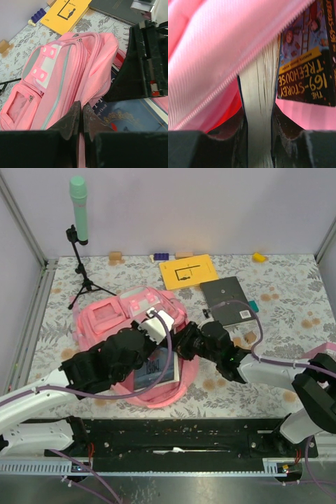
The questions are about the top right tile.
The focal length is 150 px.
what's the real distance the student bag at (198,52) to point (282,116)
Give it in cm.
6.6 cm
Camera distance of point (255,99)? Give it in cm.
9.9 cm
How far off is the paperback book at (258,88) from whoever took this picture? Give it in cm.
9.7 cm
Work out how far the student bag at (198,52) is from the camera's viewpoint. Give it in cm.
9.0 cm
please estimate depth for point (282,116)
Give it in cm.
10.1 cm
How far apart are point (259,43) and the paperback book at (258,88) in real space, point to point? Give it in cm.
2.7 cm
